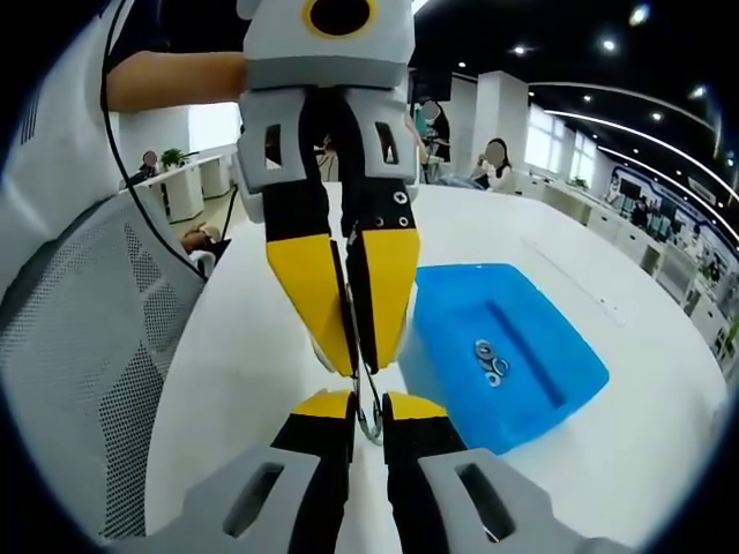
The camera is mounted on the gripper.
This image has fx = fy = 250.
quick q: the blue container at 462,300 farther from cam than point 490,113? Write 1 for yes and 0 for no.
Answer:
0
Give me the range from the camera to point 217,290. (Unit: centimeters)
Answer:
25.5 centimeters
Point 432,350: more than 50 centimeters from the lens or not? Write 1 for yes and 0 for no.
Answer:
0
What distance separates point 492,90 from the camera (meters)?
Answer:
2.767 meters
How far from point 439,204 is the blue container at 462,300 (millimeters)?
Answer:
429 millimeters
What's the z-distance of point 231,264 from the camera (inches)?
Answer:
12.0 inches
